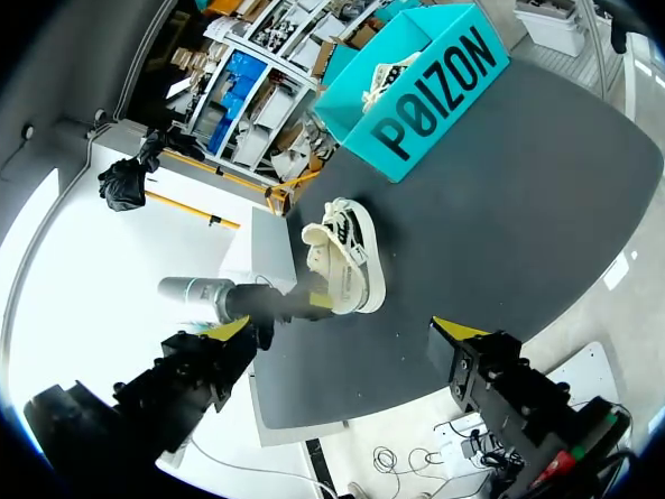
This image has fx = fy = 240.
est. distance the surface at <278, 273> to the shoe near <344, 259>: 0.274 m.
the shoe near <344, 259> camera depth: 0.441 m.
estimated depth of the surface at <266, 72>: 1.632 m.
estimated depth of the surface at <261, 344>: 0.375 m.
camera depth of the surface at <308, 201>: 0.745 m.
